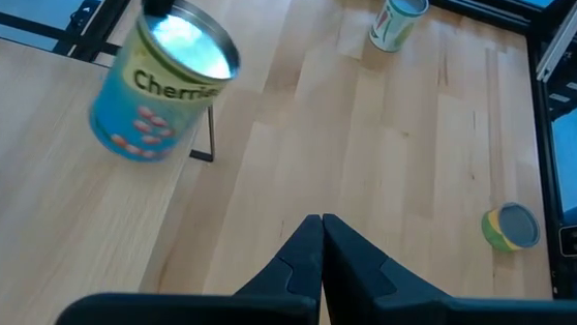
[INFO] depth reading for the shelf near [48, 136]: 27.6 cm
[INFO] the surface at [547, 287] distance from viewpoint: 46.9 cm
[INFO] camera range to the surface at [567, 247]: 47.3 cm
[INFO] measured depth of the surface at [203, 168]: 44.4 cm
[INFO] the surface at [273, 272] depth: 6.6 cm
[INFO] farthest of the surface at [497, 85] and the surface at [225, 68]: the surface at [497, 85]
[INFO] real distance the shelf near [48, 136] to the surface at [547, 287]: 63.4 cm
